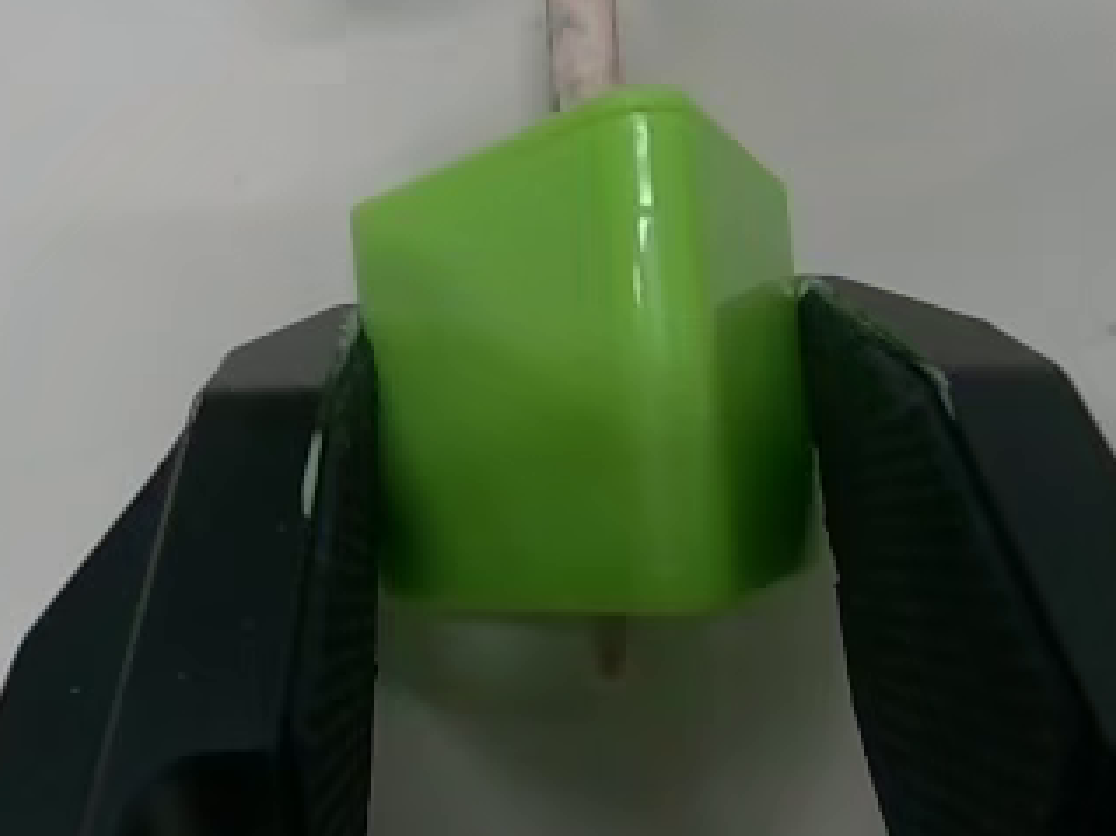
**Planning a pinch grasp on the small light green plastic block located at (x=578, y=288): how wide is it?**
1.1 in

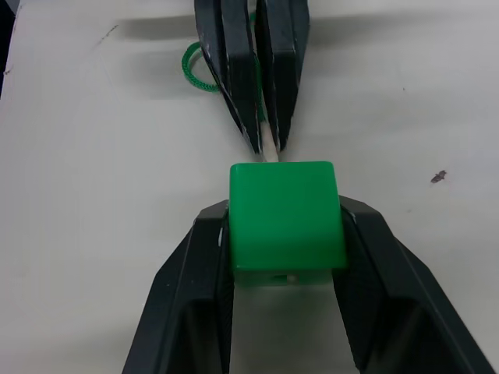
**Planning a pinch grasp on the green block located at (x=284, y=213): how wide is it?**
1.1 in

